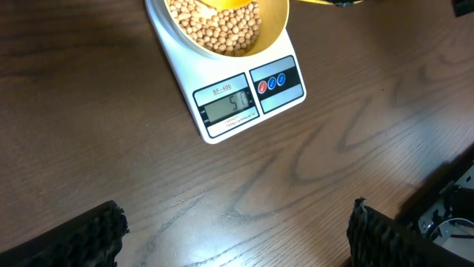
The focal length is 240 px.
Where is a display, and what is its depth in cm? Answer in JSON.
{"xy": [232, 104], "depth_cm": 27.5}
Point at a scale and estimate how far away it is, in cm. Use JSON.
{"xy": [239, 91], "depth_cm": 27.7}
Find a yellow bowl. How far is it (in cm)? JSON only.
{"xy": [270, 33], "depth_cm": 25.4}
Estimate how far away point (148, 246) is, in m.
0.250
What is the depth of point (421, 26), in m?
0.445
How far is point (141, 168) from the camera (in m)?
0.252
